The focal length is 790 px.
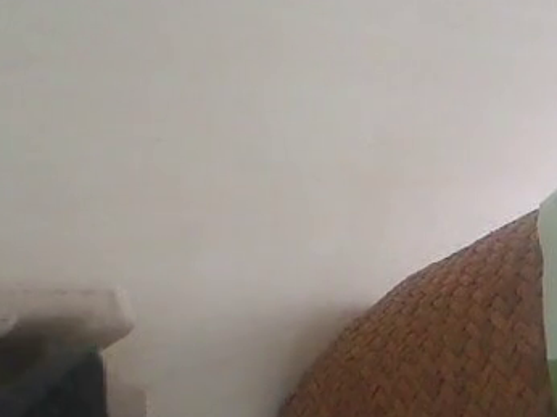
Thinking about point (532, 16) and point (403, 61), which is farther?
point (532, 16)

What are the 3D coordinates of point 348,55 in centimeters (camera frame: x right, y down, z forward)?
(4.6, -10.0, 51.8)

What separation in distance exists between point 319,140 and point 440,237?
0.10 metres

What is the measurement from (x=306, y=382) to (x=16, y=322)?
0.448ft

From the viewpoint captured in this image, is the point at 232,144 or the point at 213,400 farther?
the point at 232,144

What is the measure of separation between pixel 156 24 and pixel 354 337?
202 millimetres

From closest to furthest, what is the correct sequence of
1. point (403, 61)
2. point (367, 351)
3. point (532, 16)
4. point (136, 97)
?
point (367, 351) → point (136, 97) → point (403, 61) → point (532, 16)

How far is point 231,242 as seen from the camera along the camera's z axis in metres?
0.40

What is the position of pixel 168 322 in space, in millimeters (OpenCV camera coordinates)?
(-49, 51, 358)

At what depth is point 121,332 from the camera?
0.29m

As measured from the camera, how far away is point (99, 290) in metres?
0.28

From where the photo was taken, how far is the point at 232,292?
385mm

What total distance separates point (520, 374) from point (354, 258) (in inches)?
7.85

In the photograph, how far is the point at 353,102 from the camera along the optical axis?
499 millimetres

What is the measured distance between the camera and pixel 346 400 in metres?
0.32

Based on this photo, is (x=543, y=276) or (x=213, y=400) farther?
(x=213, y=400)

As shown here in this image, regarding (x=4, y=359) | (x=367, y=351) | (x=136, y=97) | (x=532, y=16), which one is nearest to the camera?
(x=4, y=359)

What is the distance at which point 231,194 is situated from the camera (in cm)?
41.1

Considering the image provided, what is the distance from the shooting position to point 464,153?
21.57 inches

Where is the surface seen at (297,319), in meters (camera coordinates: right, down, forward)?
(0.009, 0.056, 0.398)

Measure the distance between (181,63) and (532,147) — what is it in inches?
12.18

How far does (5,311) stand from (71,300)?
0.89 inches

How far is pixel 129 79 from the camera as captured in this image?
40.7 cm
